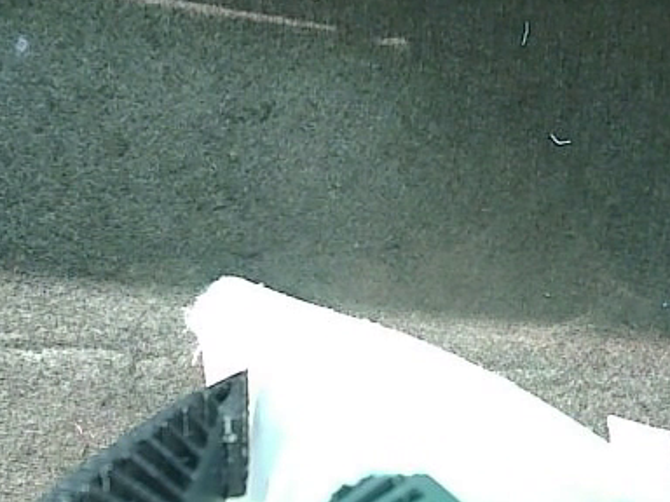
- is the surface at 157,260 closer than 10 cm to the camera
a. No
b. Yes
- a. No
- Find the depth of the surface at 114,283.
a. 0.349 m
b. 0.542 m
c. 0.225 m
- c. 0.225 m
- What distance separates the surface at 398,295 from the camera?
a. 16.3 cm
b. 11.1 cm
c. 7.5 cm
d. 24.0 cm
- d. 24.0 cm
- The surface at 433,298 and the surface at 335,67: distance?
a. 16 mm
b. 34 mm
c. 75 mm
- c. 75 mm
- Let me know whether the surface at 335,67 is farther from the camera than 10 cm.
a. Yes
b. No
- a. Yes
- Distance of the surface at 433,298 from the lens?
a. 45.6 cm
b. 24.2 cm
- b. 24.2 cm
